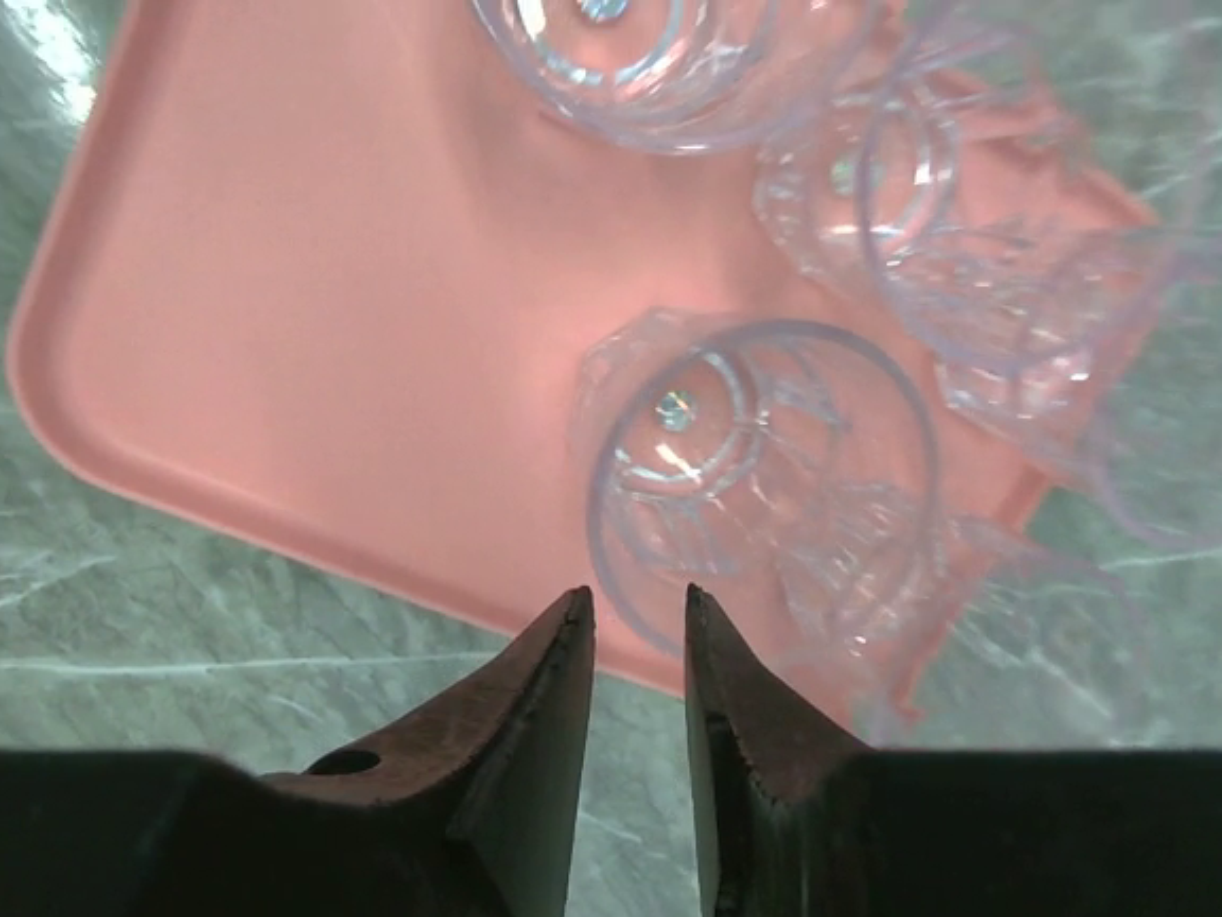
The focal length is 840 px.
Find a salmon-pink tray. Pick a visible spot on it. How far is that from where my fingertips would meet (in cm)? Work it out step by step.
Where the fingertips would meet: at (635, 609), depth ~ 14.9 cm
Salmon-pink tray: at (332, 270), depth ~ 23.0 cm
Ahead = object depth - fingertip depth = 23.0 - 14.9 = 8.1 cm
Right of the fingertips ~ -8.7 cm
Down from the fingertips ~ -8.3 cm
Straight-line distance = sqrt(ahead**2 + right**2 + down**2) = sqrt(8.1**2 + (-8.7)**2 + (-8.3)**2) = 14.5 cm
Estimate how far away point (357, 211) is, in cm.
22.7
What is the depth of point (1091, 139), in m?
0.274
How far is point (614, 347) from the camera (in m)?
0.257
